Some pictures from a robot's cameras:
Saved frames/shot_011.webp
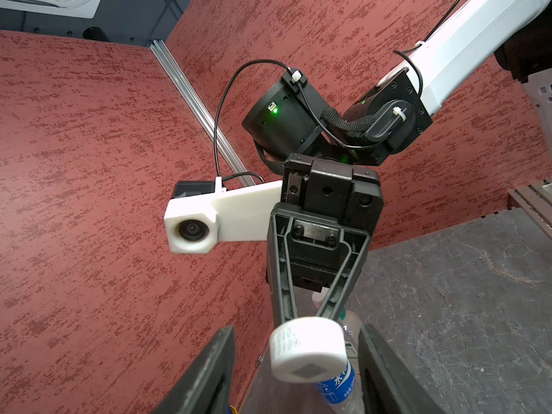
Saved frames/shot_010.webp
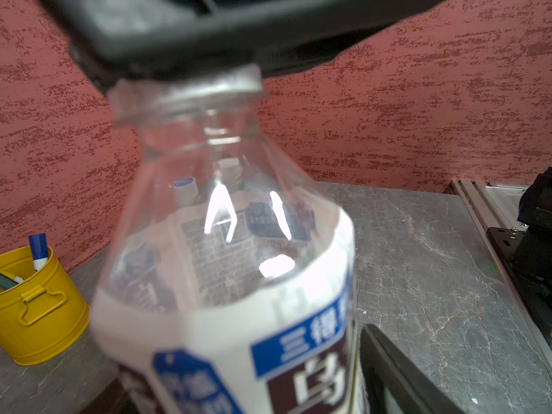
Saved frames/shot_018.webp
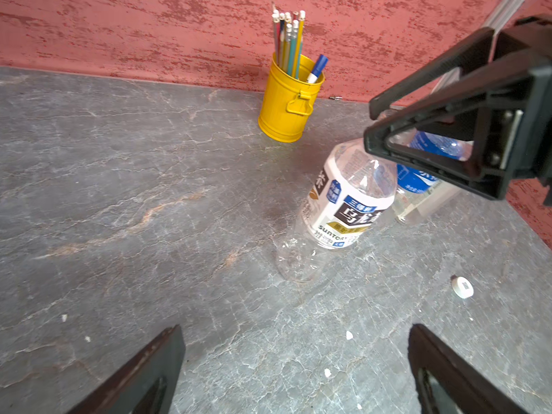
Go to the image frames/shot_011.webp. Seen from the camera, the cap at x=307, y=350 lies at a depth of 0.083 m.
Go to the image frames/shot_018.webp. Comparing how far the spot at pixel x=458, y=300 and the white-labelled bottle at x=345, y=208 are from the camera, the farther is the spot at pixel x=458, y=300.
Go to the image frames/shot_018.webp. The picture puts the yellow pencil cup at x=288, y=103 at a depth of 0.382 m.
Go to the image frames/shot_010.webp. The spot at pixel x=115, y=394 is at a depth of 0.062 m.
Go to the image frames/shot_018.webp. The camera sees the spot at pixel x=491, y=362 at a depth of 0.307 m.
